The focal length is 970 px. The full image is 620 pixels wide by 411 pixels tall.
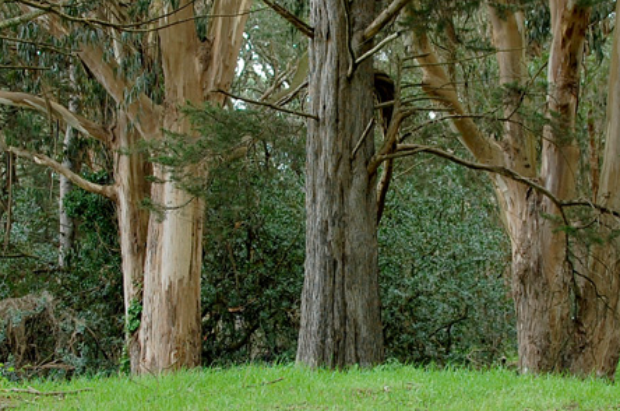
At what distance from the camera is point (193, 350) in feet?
44.6

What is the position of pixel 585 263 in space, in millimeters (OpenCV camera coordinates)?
(3451, 727, 12090)

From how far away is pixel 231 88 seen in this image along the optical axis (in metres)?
16.0

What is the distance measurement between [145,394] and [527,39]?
436 inches

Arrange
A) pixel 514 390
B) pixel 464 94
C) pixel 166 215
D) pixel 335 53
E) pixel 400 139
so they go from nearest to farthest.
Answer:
1. pixel 514 390
2. pixel 335 53
3. pixel 400 139
4. pixel 166 215
5. pixel 464 94

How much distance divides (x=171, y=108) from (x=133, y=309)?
311 cm

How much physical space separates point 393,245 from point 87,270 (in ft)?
17.7

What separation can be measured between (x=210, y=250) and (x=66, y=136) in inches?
226

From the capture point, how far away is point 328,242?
8853mm

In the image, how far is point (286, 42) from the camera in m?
23.5

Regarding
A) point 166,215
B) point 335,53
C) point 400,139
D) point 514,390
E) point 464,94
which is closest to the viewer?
point 514,390

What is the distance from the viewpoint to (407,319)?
13897mm

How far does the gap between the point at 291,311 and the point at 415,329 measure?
6.08ft

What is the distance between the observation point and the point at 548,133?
1162 centimetres

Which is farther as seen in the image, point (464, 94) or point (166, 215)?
point (464, 94)

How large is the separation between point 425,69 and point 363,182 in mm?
5529

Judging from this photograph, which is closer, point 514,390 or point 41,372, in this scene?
point 514,390

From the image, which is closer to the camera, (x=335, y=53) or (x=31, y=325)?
(x=335, y=53)

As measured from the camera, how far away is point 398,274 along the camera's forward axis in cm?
1392

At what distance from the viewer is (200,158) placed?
1066 centimetres

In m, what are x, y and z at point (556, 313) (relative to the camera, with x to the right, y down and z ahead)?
(3.00, 1.32, 11.74)

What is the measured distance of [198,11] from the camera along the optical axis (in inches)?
569

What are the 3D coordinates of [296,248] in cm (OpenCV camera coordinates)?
(-19, 62, 1412)
